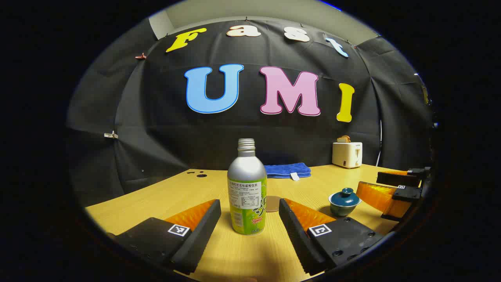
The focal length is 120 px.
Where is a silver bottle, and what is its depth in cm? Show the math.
Location: (247, 188)
Edge pixels: (227, 187), (267, 187)
Apparent size = 267 - 227 = 40 px
Actual size ≈ 5.9 cm
Distance from the camera = focal length · actual size / apparent size = 120 · 5.9 / 40 = 17.7 cm
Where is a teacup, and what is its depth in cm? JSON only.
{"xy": [344, 201], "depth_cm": 16.8}
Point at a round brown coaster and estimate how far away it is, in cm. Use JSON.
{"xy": [273, 203], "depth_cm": 29.9}
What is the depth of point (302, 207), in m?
0.111
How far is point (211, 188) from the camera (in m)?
0.428
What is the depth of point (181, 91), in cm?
55.1
